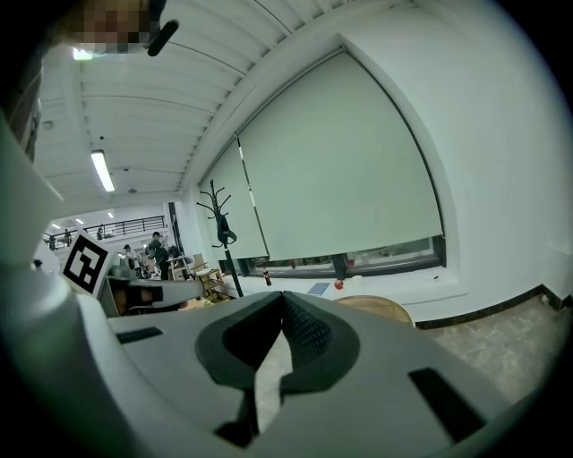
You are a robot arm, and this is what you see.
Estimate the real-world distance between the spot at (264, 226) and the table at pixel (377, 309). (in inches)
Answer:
54.7 inches.
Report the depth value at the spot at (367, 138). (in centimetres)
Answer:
84.1 centimetres.
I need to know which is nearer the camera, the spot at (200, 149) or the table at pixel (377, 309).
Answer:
The table at pixel (377, 309).
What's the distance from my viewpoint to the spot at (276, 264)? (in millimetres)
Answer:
1993 millimetres.
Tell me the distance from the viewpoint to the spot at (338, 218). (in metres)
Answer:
1.102 metres.
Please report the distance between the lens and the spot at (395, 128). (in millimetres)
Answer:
699 millimetres.
